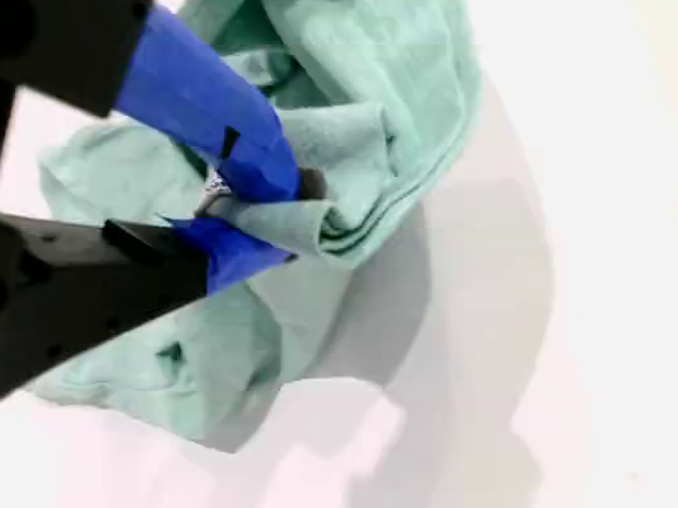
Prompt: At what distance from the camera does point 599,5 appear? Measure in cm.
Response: Approximately 14.2 centimeters.

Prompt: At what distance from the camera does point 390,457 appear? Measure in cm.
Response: Approximately 16.5 centimeters.

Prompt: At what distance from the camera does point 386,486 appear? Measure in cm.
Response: Approximately 16.4 centimeters.

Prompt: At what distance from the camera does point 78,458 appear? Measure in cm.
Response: Approximately 25.9 centimeters.

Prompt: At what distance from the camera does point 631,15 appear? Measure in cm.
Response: Approximately 13.7 centimeters.

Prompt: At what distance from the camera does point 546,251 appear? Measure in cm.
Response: Approximately 14.4 centimeters.

